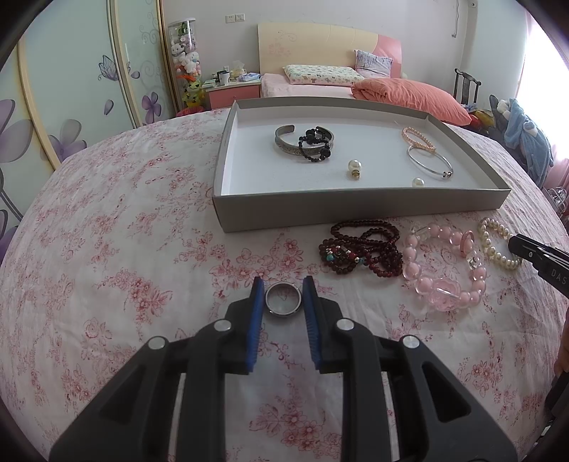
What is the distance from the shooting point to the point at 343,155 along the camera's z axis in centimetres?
21.7

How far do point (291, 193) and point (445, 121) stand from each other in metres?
1.405

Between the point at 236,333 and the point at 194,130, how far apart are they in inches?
11.53

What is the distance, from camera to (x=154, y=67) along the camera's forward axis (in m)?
1.176

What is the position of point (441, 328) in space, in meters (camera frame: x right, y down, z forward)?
(0.103, 0.063, 0.104)

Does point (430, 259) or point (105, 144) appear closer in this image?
point (430, 259)

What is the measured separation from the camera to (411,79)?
1762 mm

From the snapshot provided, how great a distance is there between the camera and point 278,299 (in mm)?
123

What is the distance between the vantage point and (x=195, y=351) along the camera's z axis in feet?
0.193

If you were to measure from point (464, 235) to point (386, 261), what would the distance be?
8.0 cm

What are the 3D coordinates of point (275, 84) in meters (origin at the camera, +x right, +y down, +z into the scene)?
(-0.066, -1.129, 1.401)

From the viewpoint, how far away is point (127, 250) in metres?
0.144

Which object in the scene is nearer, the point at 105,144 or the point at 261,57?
the point at 105,144

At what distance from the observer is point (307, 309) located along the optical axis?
94 millimetres

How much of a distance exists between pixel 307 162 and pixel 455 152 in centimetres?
24.3

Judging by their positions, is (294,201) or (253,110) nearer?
(294,201)

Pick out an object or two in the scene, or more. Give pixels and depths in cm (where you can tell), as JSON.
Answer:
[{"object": "black bead bracelet", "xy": [317, 145]}, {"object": "thin bangle", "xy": [429, 161]}, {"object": "silver ring", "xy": [283, 299]}, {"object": "silver cuff", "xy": [283, 144], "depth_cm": 21.5}, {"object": "pink bead bracelet", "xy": [445, 266]}, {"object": "dark red bead strand", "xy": [359, 247]}]

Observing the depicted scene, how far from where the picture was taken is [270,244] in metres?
0.148
